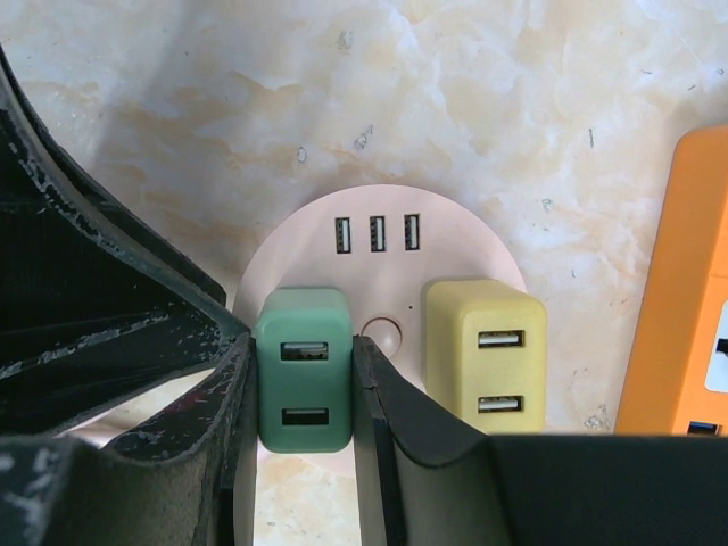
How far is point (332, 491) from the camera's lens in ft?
0.69

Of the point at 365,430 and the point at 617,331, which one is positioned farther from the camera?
the point at 617,331

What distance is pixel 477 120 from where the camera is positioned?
0.649ft

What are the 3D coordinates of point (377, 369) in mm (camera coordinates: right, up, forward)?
(3, -22, 112)

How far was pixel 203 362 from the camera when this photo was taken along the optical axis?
154 millimetres

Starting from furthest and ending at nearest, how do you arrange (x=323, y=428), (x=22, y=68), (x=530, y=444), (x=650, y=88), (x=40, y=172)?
(x=650, y=88)
(x=22, y=68)
(x=323, y=428)
(x=40, y=172)
(x=530, y=444)

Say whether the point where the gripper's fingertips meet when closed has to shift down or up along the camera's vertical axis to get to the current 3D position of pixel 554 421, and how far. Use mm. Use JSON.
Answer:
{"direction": "down", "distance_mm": 42}

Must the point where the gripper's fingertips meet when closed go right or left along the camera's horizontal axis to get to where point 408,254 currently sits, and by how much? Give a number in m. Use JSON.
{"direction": "right", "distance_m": 0.031}

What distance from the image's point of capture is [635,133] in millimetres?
204

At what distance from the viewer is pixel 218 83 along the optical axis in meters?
0.19

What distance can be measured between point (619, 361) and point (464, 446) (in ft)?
0.56

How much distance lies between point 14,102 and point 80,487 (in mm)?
82

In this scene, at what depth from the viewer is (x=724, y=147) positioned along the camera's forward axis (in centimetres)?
18.2

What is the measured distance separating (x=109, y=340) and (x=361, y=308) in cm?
8.2

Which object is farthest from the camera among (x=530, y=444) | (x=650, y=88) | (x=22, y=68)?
(x=650, y=88)

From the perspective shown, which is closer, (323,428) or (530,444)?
(530,444)

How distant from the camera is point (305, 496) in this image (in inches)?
8.30

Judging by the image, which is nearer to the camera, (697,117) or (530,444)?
(530,444)

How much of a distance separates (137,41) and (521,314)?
171mm

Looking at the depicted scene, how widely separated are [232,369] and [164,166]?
0.375ft

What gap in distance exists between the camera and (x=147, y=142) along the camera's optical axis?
188 millimetres

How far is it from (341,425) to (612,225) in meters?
0.14

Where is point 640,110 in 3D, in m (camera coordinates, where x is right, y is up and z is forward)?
(0.109, 0.064, 0.203)

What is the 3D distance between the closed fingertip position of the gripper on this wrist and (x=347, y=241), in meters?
0.04

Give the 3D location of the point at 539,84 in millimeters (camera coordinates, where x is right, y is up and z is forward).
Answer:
(69, 74, 198)

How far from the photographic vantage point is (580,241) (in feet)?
0.68

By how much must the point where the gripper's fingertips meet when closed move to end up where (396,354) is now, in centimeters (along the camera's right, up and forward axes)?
(2.7, -0.7, 2.8)
